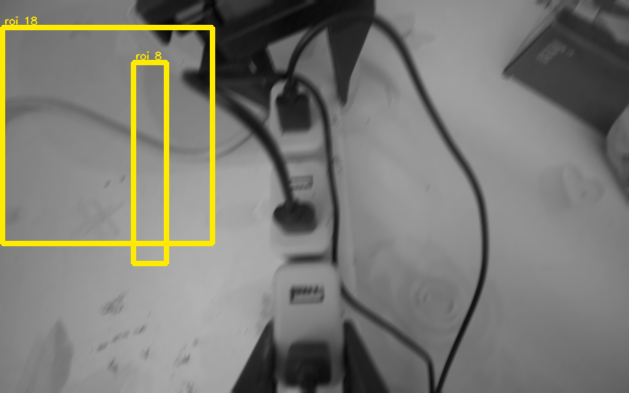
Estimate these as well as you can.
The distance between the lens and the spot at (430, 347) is 14.4cm.
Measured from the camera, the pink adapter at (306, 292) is 8.3cm away.
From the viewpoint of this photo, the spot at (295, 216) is 8.3cm away.
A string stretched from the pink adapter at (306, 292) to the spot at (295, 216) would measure 2.7cm.
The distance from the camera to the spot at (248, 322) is 14.5cm.
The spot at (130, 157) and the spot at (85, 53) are 11.6cm apart.
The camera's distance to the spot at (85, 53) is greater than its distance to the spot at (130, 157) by 2.7cm.
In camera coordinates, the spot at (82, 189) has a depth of 16.6cm.
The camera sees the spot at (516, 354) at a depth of 14.5cm.
